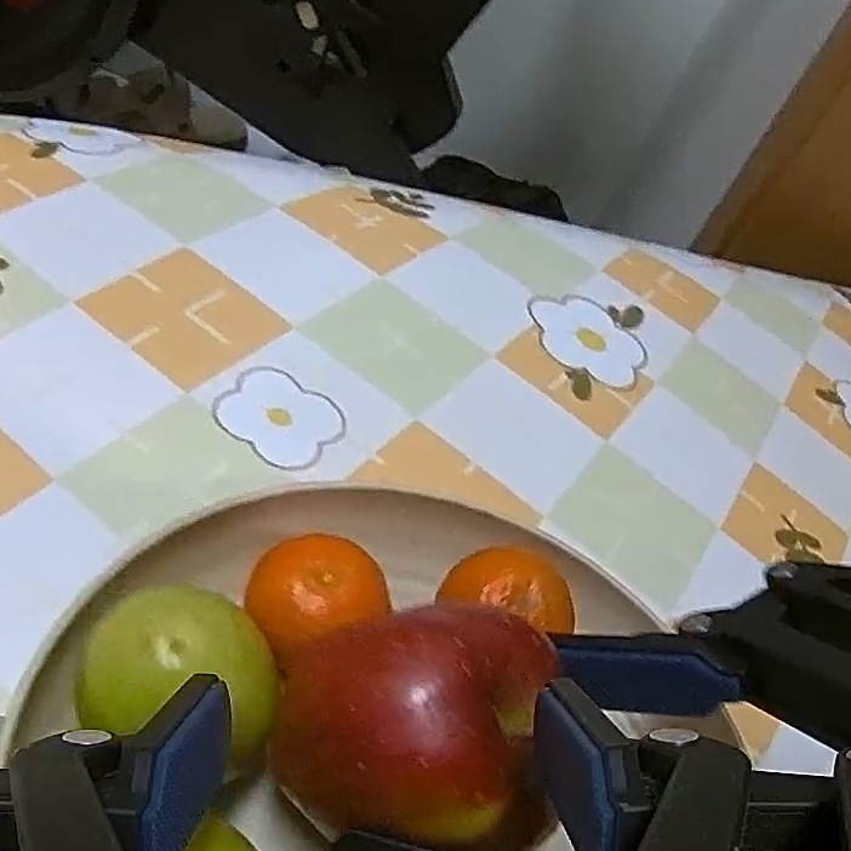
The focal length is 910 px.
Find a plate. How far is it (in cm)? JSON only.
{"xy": [421, 533], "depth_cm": 24.9}
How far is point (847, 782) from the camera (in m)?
0.09
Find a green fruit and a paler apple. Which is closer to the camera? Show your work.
Green fruit: pixel (152, 638), depth ≈ 17.5 cm
Paler apple: pixel (400, 714), depth ≈ 15.2 cm
Compare the depths: 15.2 < 17.5
Answer: paler apple
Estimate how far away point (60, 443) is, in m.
0.25
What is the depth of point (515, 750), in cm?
15.5
